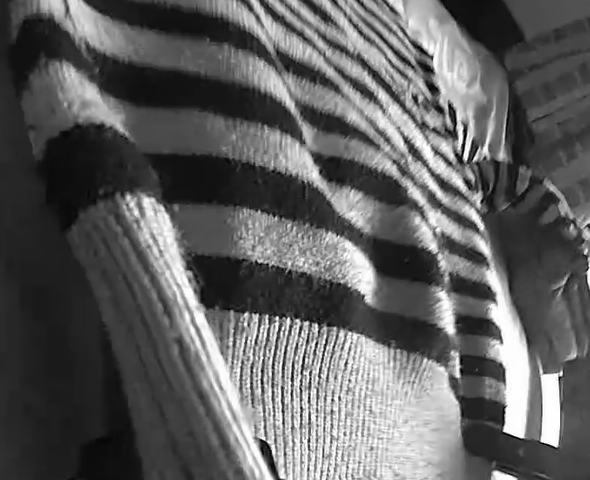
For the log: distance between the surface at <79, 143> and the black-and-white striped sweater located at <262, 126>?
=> 0.077 meters.
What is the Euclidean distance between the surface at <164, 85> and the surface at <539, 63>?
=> 0.958 meters.
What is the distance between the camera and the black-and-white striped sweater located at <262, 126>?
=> 0.155 meters.
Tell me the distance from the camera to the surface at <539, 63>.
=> 0.882 meters.
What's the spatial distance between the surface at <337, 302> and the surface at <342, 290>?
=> 0.005 meters.
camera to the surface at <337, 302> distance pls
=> 0.164 meters.
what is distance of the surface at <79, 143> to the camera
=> 0.086 meters.
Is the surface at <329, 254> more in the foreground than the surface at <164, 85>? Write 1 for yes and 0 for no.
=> 0
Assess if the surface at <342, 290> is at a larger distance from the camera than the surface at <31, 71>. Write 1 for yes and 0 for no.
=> 1
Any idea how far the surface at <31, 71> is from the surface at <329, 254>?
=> 0.106 meters.
